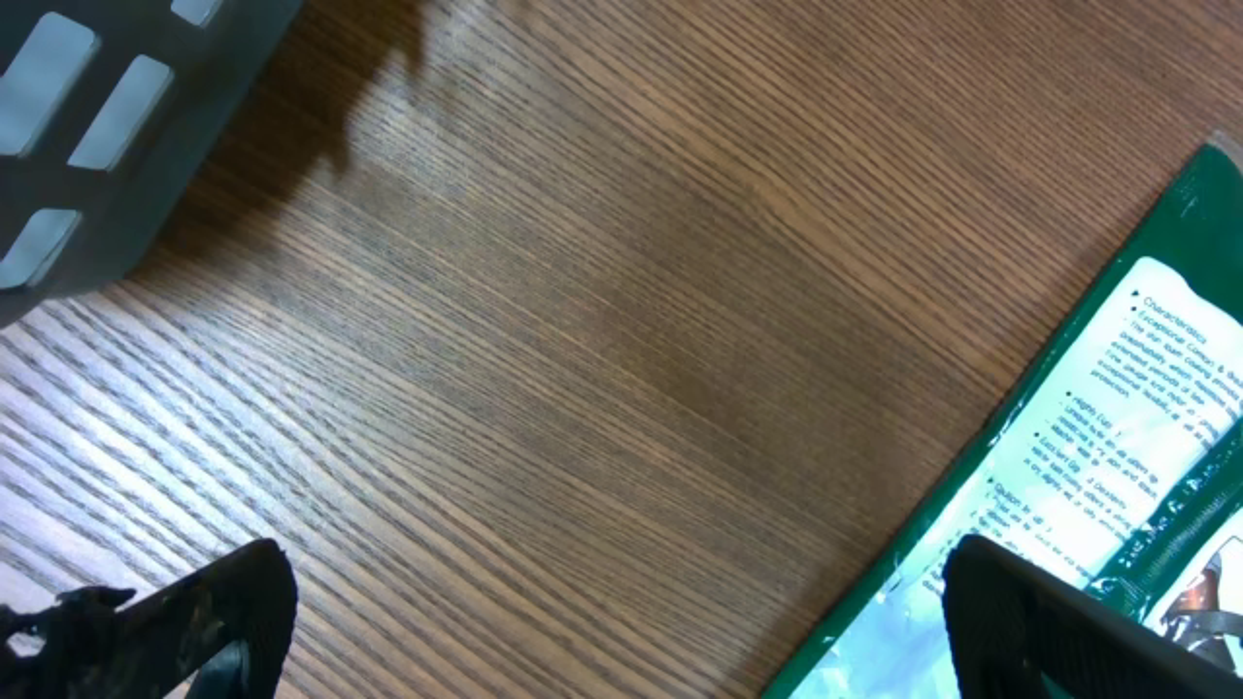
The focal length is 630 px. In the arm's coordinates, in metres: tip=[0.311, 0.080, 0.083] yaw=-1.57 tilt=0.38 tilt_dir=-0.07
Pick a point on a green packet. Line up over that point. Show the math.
Green packet: pixel (1094, 478)
Spot straight below the gripper: (612, 440)
Gap right in the picture ≈ 0.140 m
Gap up in the picture ≈ -0.008 m
Picture right, in the arm's axes = (cos(yaw), sin(yaw)) = (cos(-1.57), sin(-1.57)) = (0.001, -1.000)
Picture up, in the arm's axes = (-sin(yaw), cos(yaw)) = (1.000, 0.001)
Move = gap right * picture right + gap up * picture up = 0.140 * (0.001, -1.000) + (-0.008) * (1.000, 0.001) = (-0.008, -0.140) m
Goal = tip + move = (0.311, 0.080) + (-0.008, -0.140) = (0.303, -0.060) m
Distance to move = sqrt((-0.008)^2 + (-0.140)^2) = 0.140 m
Lined up to begin with (within 0.02 m)? 0.140 >= 0.02, so no
